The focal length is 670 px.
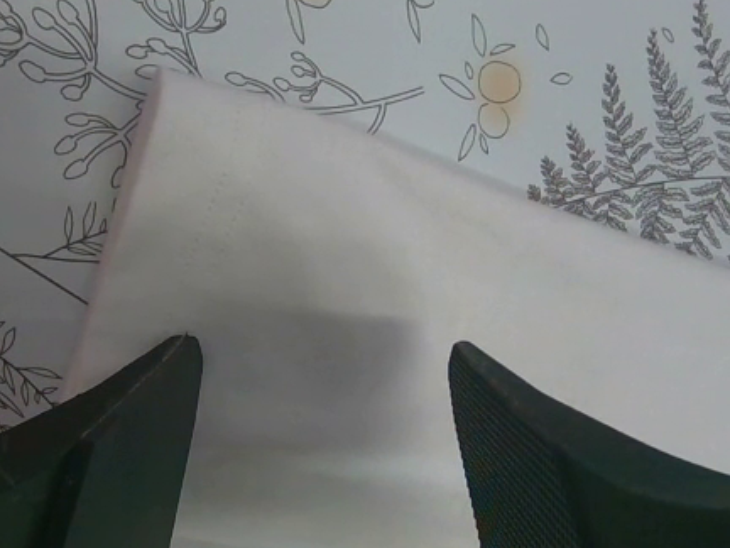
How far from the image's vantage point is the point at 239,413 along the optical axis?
0.16m

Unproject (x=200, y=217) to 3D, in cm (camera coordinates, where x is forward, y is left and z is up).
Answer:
(14.7, 3.7, 1.3)

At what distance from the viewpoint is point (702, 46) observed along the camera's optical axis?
7.83 inches

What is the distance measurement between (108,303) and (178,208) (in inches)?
1.03

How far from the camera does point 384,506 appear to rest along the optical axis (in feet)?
0.57

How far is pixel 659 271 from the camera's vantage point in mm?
201

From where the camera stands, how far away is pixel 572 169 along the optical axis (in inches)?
7.34

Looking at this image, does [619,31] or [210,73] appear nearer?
[210,73]

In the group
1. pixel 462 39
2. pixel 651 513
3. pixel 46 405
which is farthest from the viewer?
pixel 462 39

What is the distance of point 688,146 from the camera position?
20.1 centimetres

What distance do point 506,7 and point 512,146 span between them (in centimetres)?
3.6

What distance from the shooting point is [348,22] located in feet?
0.52

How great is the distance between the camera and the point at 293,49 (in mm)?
154

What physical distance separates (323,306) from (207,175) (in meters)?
0.04

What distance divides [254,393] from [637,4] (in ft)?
0.49

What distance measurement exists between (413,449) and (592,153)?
9.5 cm

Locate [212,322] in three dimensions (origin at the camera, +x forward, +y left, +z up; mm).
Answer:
(152, 36, -11)

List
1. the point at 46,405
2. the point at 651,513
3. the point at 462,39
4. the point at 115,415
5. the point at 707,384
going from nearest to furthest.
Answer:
the point at 651,513 → the point at 115,415 → the point at 46,405 → the point at 462,39 → the point at 707,384

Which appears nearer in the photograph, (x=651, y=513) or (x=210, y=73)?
(x=651, y=513)

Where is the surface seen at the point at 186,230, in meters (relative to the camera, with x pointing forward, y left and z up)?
(0.147, 0.040, 0.010)

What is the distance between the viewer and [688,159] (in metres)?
0.20

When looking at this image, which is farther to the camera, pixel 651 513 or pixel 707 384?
pixel 707 384
